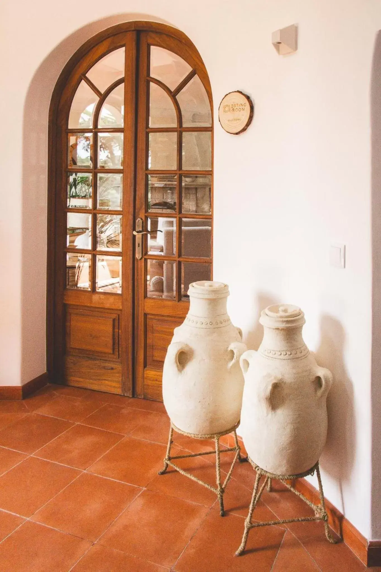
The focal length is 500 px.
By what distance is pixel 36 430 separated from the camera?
10.1 feet

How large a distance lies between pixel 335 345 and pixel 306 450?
452 mm

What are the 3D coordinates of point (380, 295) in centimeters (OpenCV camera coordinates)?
(72, 4, 192)

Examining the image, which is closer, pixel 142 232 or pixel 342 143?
pixel 342 143

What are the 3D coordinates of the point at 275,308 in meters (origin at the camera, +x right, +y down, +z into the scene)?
(0.38, 0.10, 2.25)

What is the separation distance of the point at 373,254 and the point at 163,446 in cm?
167

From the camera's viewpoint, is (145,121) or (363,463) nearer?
(363,463)

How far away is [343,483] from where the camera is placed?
214 centimetres

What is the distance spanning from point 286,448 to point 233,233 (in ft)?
3.99

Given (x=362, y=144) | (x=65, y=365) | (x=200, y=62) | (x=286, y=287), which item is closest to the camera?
(x=362, y=144)

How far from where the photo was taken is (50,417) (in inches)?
128

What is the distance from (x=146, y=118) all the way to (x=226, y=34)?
0.80m

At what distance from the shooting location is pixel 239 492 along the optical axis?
8.08 ft

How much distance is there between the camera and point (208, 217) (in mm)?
3176

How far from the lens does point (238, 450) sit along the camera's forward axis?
103 inches

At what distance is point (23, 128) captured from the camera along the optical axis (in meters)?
3.32

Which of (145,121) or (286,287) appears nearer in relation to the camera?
(286,287)

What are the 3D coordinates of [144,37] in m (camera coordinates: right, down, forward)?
(-0.30, -1.61, 3.26)

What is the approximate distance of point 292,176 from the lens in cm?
241

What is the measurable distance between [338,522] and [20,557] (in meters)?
1.32

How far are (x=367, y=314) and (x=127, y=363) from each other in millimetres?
1998

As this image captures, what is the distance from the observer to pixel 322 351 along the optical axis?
7.32ft

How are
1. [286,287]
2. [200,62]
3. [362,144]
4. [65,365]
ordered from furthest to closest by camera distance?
[65,365], [200,62], [286,287], [362,144]
